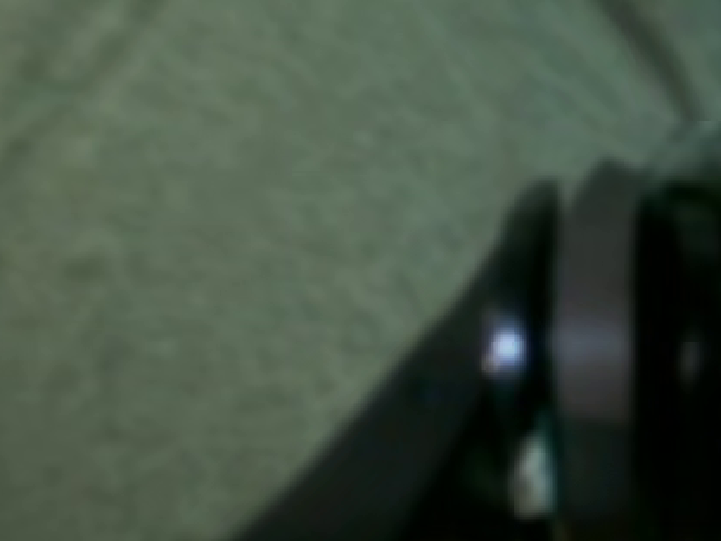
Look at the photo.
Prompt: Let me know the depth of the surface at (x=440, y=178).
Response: 183mm

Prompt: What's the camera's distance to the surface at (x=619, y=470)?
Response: 87mm

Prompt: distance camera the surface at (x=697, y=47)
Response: 140mm

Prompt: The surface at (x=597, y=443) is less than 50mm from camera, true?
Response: no

